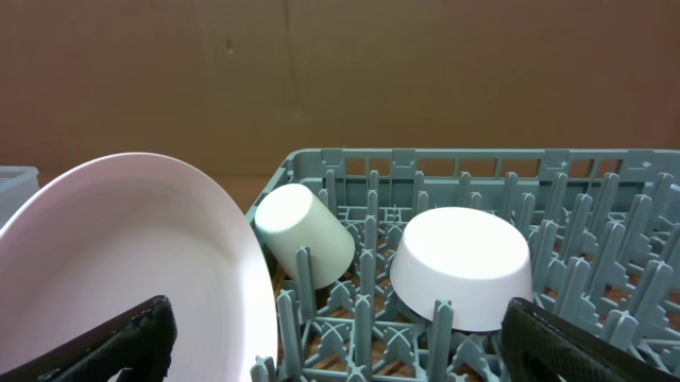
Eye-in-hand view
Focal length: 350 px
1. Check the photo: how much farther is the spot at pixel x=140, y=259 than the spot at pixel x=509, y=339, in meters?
0.101 meters
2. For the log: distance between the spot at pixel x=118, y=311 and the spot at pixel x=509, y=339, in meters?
0.181 meters
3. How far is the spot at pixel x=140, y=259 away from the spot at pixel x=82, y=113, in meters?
0.622 meters
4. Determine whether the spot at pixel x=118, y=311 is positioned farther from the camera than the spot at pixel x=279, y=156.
No
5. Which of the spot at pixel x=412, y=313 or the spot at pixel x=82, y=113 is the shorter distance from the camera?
The spot at pixel x=412, y=313
